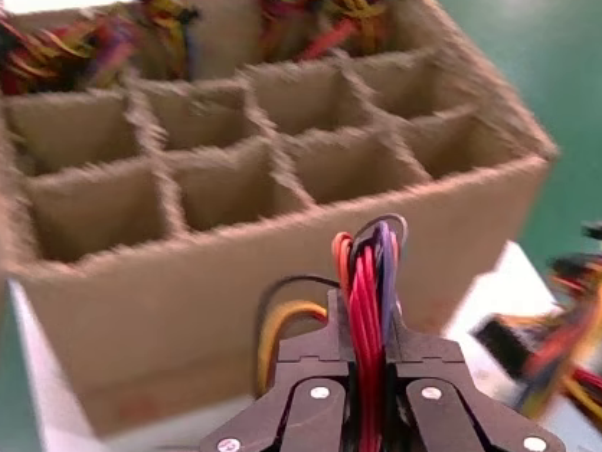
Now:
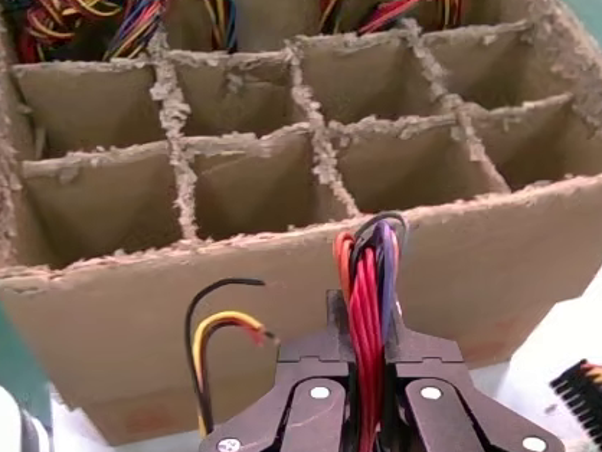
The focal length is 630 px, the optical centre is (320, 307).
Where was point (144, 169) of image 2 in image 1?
[131, 181]
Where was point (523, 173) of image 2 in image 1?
[442, 168]
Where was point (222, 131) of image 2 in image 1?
[191, 147]
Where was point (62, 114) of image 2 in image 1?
[49, 139]
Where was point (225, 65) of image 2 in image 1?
[189, 93]
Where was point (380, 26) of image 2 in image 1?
[315, 56]
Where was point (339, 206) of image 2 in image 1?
[296, 201]
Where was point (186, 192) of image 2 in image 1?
[171, 197]
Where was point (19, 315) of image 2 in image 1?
[44, 304]
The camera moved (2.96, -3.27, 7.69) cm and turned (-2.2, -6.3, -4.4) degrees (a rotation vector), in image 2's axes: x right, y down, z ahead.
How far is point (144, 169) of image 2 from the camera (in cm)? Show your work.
Same point in image 1: (131, 181)
Lens distortion: small
Corrected for the turn = (131, 181) rotated by (2.2, 6.3, 4.4) degrees = (214, 148)
Parallax in x = 214 - 144 = 70 px
Pixels from centre = 214 - 320 = -106 px
Depth = (focal length * move right - pixels from centre * move ahead) / parallax = (630 * 2.96 - (-106) * 7.69) / 70 = (1864.8 - (-815.14)) / 70 = 2679.94 / 70 = 38.3 cm
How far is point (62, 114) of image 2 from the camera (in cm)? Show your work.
Same point in image 1: (49, 139)
Lens distortion: small
Corrected for the turn = (49, 139) rotated by (2.2, 6.3, 4.4) degrees = (139, 103)
Parallax in x = 139 - 62 = 77 px
Pixels from centre = 139 - 320 = -181 px
Depth = (focal length * move right - pixels from centre * move ahead) / parallax = (630 * 2.96 - (-181) * 7.69) / 77 = (1864.8 - (-1391.89)) / 77 = 3256.69 / 77 = 42.3 cm
